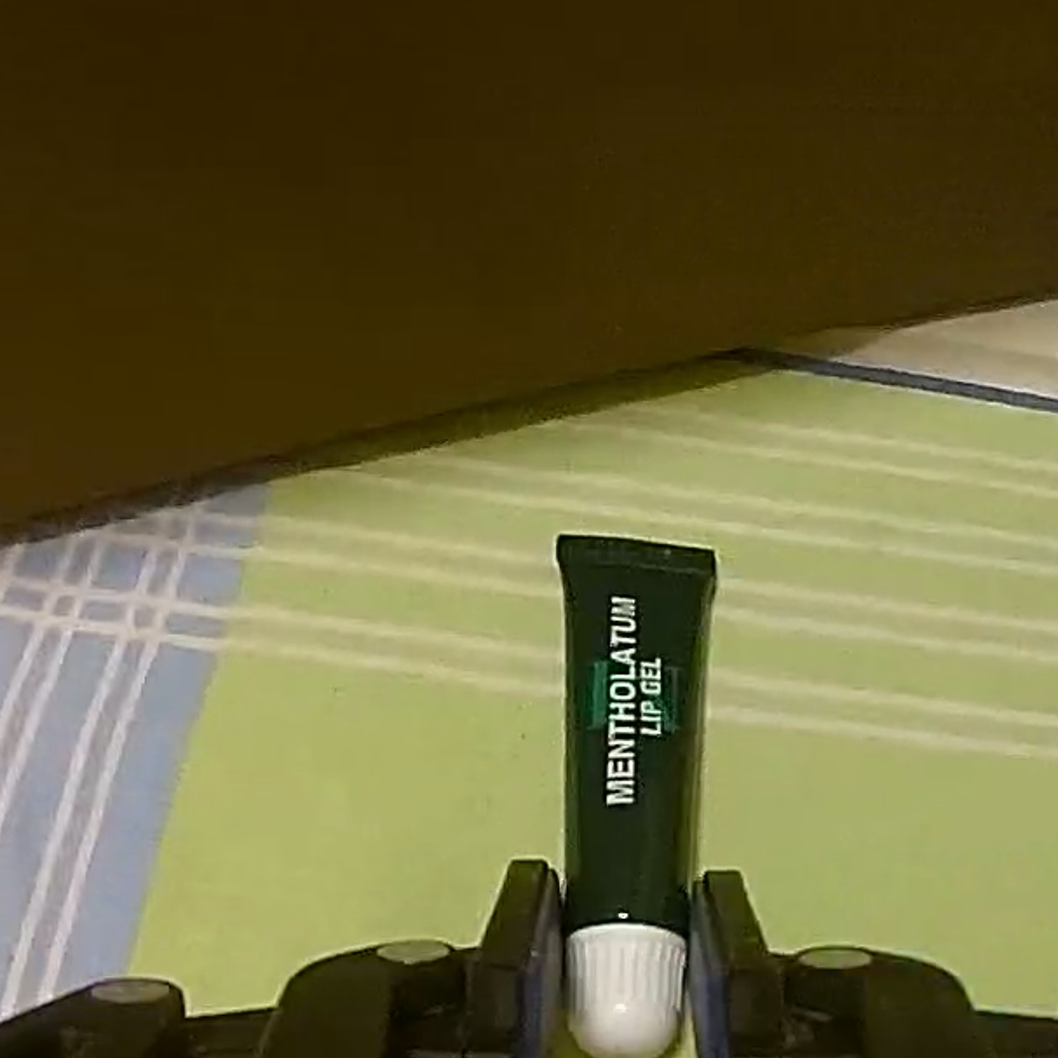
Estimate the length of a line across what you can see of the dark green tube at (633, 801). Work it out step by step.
Actual size ≈ 1.7 cm
Edge pixels: (565, 801), (699, 801)
Size in the image = 699 − 565 = 134 px
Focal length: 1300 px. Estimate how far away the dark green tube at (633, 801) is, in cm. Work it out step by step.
Depth = focal length × actual size / size in the image = 1300 × 1.7 / 134 = 16.5 cm
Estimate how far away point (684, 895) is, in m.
0.156
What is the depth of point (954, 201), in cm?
20.5
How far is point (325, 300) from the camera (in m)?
0.177
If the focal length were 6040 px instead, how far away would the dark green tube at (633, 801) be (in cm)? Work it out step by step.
Depth = focal length × actual size / size in the image = 6040 × 1.7 / 134 = 76.6 cm
